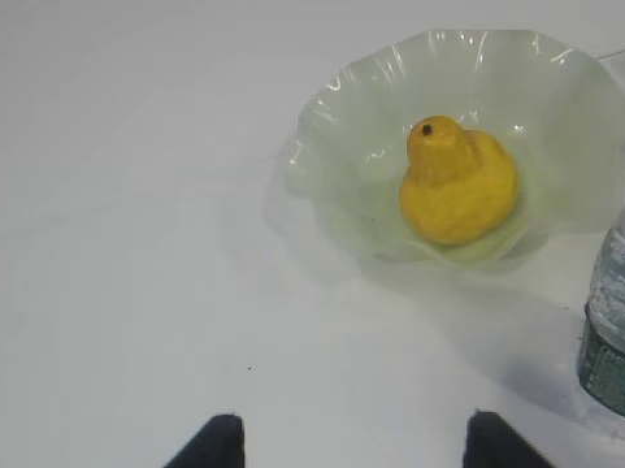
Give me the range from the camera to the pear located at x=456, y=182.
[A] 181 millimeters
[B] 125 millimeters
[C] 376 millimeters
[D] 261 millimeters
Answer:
[C]
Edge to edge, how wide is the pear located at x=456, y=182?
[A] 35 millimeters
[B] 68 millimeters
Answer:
[B]
